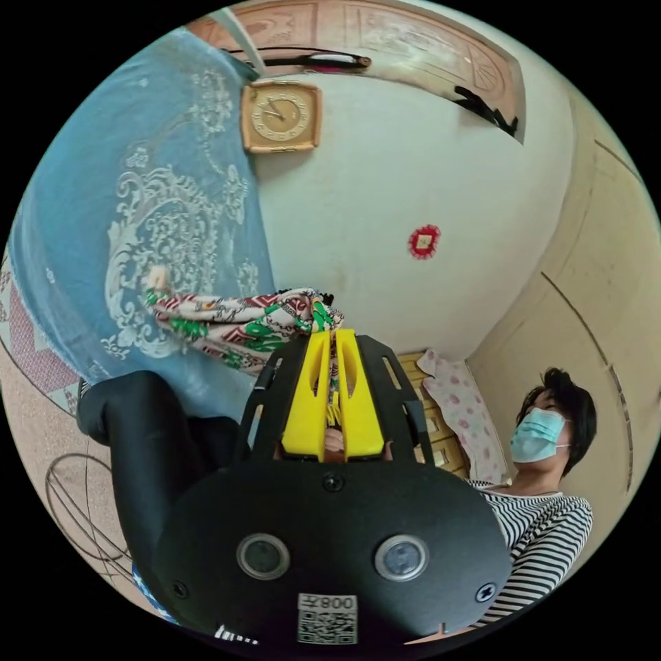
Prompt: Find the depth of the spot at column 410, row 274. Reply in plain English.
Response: Measured from the camera, the spot at column 410, row 274 is 1.378 m away.

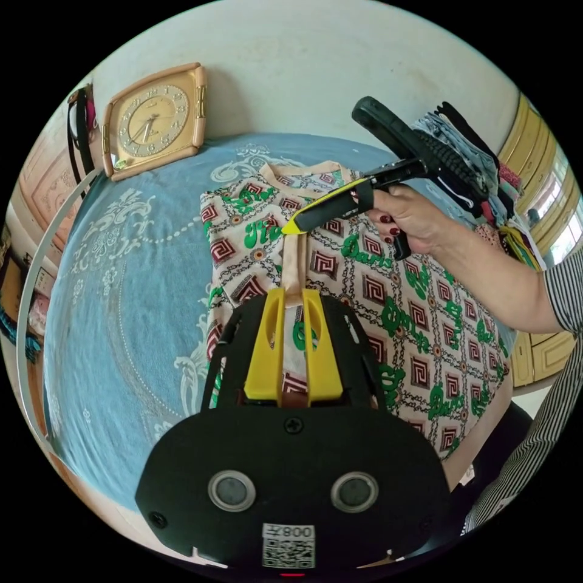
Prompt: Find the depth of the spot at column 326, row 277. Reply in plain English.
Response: Measured from the camera, the spot at column 326, row 277 is 0.229 m away.

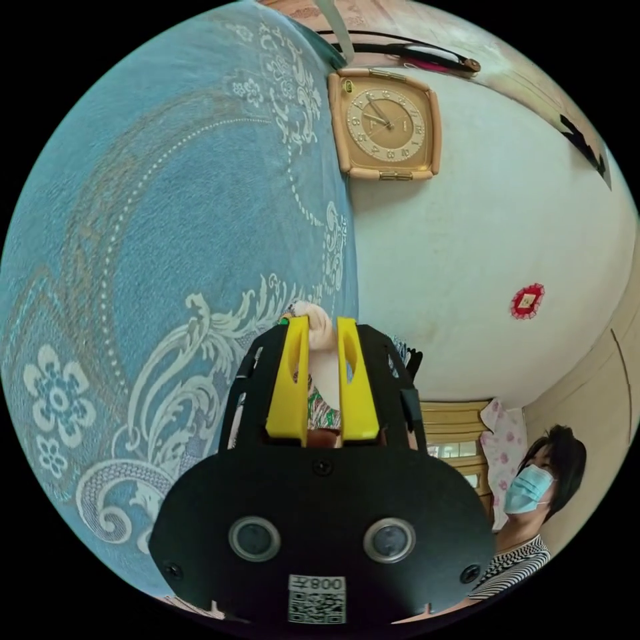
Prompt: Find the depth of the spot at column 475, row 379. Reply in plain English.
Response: Measured from the camera, the spot at column 475, row 379 is 1.318 m away.

